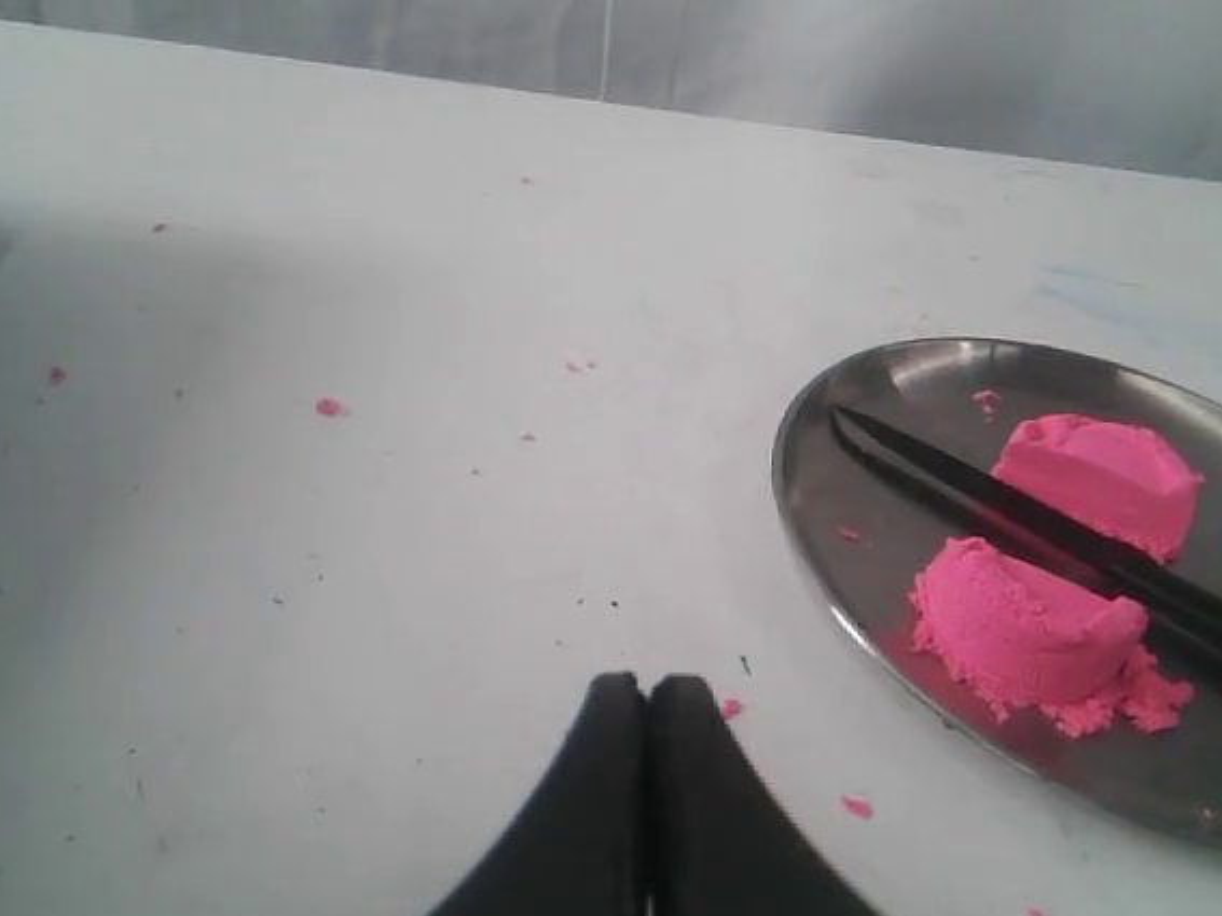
The true width of the pink dough at (1119, 479) is 4.3 cm.
